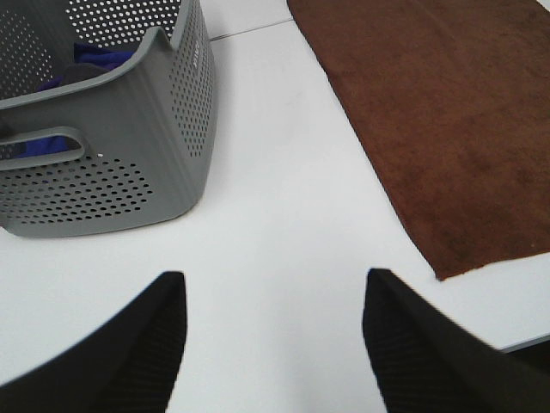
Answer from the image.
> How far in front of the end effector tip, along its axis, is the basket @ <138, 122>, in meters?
0.248 meters from the fingertips.
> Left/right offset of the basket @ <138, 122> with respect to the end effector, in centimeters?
About 10.8 centimeters left, I think.
